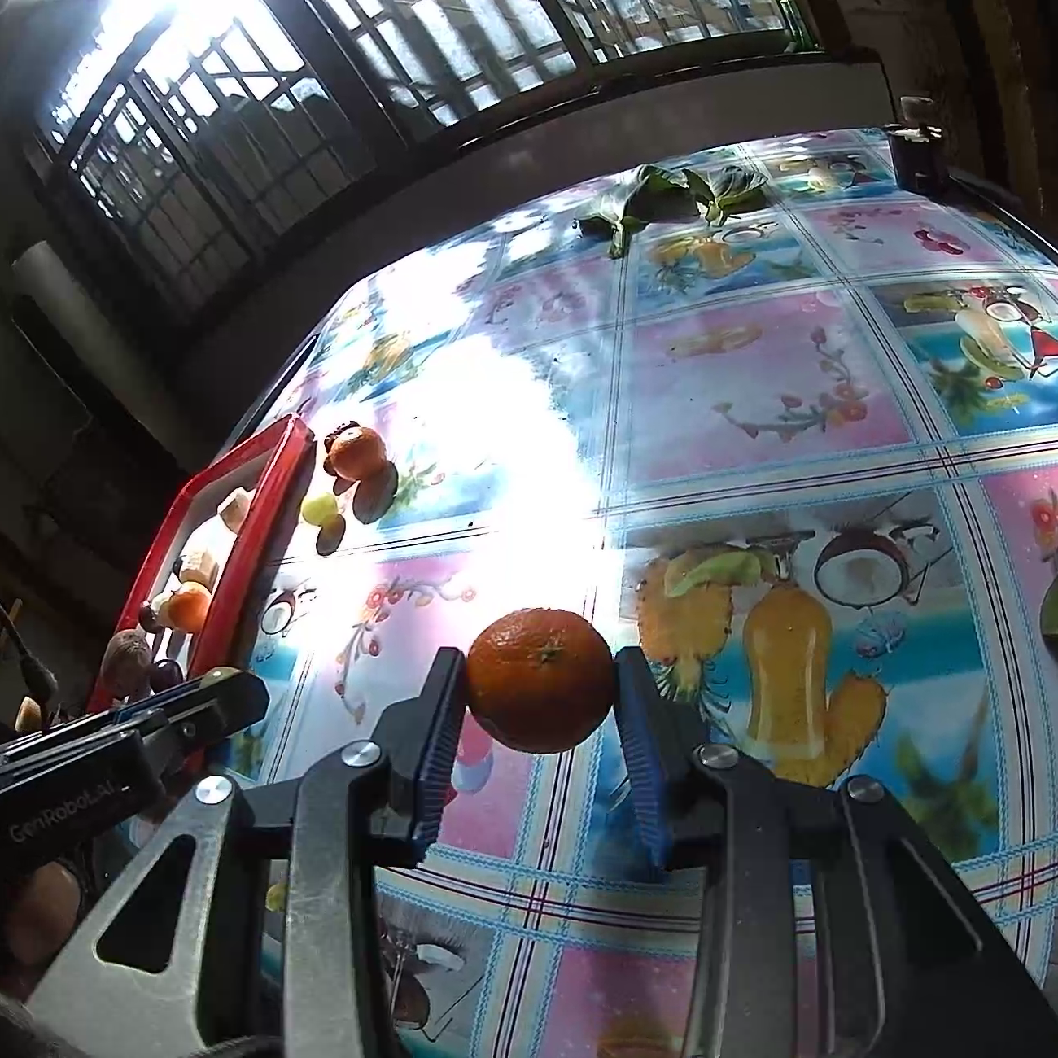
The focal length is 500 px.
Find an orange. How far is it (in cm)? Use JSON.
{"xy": [539, 670], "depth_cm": 10.8}
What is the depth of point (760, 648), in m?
0.143
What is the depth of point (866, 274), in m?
0.225
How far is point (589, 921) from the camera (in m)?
0.111
